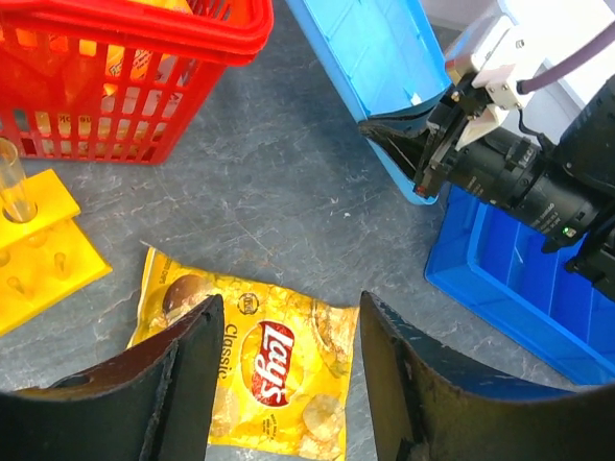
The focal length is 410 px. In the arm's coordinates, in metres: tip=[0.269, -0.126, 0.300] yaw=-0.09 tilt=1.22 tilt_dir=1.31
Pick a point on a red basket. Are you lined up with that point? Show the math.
Red basket: pixel (114, 93)
Going straight down, the gripper lands at: (174, 356)
Gap right in the image ≈ -0.079 m
Gap up in the image ≈ 0.174 m
Image right, in the arm's axes = (cos(yaw), sin(yaw)) = (cos(-0.09), sin(-0.09)) = (0.996, -0.090)
Image up, in the arm's axes = (-sin(yaw), cos(yaw)) = (0.090, 0.996)
Move = gap right × image right + gap up × image up = -0.079 × (0.996, -0.090) + 0.174 × (0.090, 0.996) = (-0.063, 0.180) m
Target = tip + move = (0.269, -0.126) + (-0.063, 0.180) = (0.206, 0.054) m
Length of the move = √((-0.063)² + 0.180²) = 0.191 m
Lined up (within 0.02 m)? 0.191 ≥ 0.02, so no
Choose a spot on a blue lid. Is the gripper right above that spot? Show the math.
Blue lid: pixel (383, 73)
Going straight down, the gripper lands at: (174, 356)
Gap right in the image ≈ 0.178 m
Gap up in the image ≈ 0.296 m
Image right, in the arm's axes = (cos(yaw), sin(yaw)) = (cos(-0.09), sin(-0.09)) = (0.996, -0.090)
Image up, in the arm's axes = (-sin(yaw), cos(yaw)) = (0.090, 0.996)
Move = gap right × image right + gap up × image up = 0.178 × (0.996, -0.090) + 0.296 × (0.090, 0.996) = (0.204, 0.279) m
Target = tip + move = (0.269, -0.126) + (0.204, 0.279) = (0.473, 0.153) m
Length of the move = √(0.204² + 0.279²) = 0.346 m
Lined up (within 0.02 m)? 0.346 ≥ 0.02, so no
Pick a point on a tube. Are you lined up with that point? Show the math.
Tube: pixel (2, 177)
Going straight down, the gripper lands at: (174, 356)
Gap right in the image ≈ -0.126 m
Gap up in the image ≈ 0.084 m
Image right, in the arm's axes = (cos(yaw), sin(yaw)) = (cos(-0.09), sin(-0.09)) = (0.996, -0.090)
Image up, in the arm's axes = (-sin(yaw), cos(yaw)) = (0.090, 0.996)
Move = gap right × image right + gap up × image up = -0.126 × (0.996, -0.090) + 0.084 × (0.090, 0.996) = (-0.118, 0.095) m
Target = tip + move = (0.269, -0.126) + (-0.118, 0.095) = (0.151, -0.031) m
Length of the move = √((-0.118)² + 0.095²) = 0.151 m
Lined up (within 0.02 m)? 0.151 ≥ 0.02, so no
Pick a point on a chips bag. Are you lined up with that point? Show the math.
Chips bag: pixel (259, 381)
Going straight down, the gripper lands at: (174, 356)
Gap right in the image ≈ 0.082 m
Gap up in the image ≈ -0.024 m
Image right, in the arm's axes = (cos(yaw), sin(yaw)) = (cos(-0.09), sin(-0.09)) = (0.996, -0.090)
Image up, in the arm's axes = (-sin(yaw), cos(yaw)) = (0.090, 0.996)
Move = gap right × image right + gap up × image up = 0.082 × (0.996, -0.090) + (-0.024) × (0.090, 0.996) = (0.080, -0.031) m
Target = tip + move = (0.269, -0.126) + (0.080, -0.031) = (0.349, -0.157) m
Length of the move = √(0.080² + (-0.031)²) = 0.086 m
Lined up (within 0.02 m)? 0.086 ≥ 0.02, so no
